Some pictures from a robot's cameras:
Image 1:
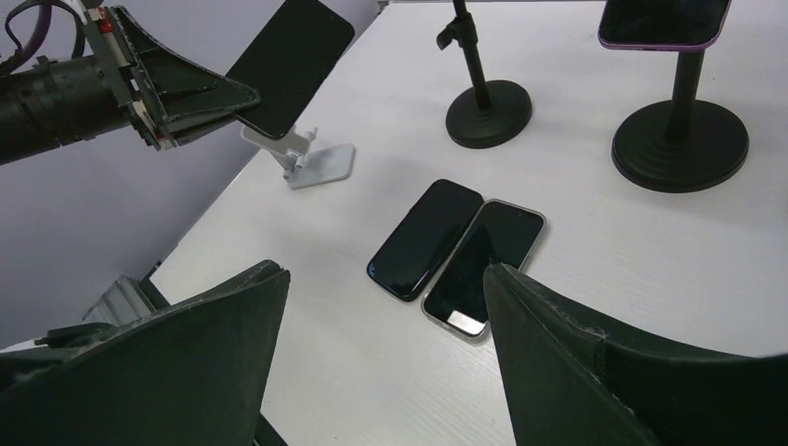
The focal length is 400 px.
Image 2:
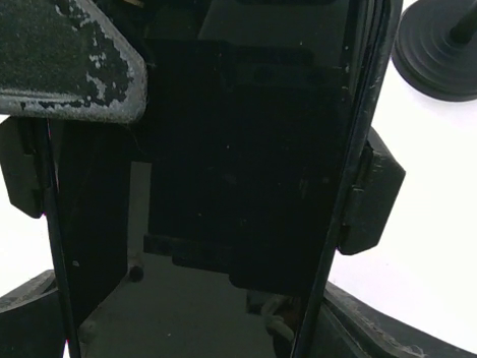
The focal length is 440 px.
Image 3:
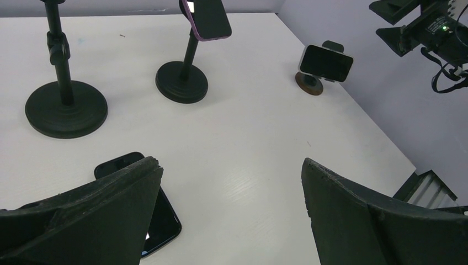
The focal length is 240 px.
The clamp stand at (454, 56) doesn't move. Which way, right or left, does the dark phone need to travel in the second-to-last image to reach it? right
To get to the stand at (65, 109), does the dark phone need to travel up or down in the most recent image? down
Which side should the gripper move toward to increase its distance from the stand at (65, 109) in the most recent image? right
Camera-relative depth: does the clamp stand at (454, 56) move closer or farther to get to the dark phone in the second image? closer
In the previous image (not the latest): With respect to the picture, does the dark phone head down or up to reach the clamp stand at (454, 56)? up
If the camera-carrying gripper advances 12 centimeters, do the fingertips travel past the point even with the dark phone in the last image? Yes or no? No
